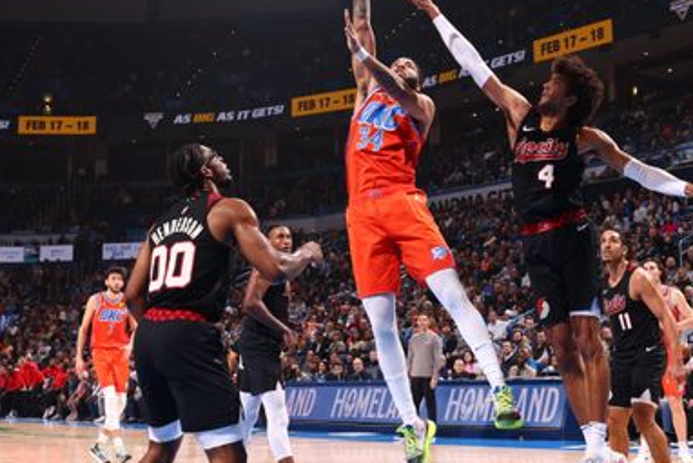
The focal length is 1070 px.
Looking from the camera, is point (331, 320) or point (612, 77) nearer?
point (331, 320)

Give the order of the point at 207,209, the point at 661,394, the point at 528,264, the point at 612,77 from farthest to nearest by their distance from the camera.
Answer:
the point at 612,77
the point at 661,394
the point at 528,264
the point at 207,209

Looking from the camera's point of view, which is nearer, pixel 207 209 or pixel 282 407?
pixel 207 209

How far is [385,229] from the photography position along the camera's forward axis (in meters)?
6.22

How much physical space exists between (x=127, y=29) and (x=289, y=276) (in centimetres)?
3676

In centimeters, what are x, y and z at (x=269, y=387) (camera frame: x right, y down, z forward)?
(-56, 115, 803)

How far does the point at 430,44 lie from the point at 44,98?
577 inches

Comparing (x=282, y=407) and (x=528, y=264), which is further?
(x=282, y=407)

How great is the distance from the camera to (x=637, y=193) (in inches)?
998

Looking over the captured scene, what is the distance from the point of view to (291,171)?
39.5 m

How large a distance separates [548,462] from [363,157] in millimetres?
6099

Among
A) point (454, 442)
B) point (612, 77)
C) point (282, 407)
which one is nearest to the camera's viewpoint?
point (282, 407)

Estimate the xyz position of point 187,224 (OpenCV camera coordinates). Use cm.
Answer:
(-68, -3, 467)

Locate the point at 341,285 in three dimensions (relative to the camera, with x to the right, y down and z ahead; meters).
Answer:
(-0.11, 1.48, 29.57)

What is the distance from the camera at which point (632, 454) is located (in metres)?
12.2

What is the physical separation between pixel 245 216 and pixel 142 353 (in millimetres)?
721

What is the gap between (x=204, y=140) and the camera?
134 feet

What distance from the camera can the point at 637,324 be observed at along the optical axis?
821 centimetres

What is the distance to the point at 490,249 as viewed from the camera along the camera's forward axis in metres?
25.2

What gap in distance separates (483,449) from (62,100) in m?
29.3

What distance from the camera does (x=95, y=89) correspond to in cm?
3996

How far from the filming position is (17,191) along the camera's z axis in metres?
41.0

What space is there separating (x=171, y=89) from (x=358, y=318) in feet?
64.5
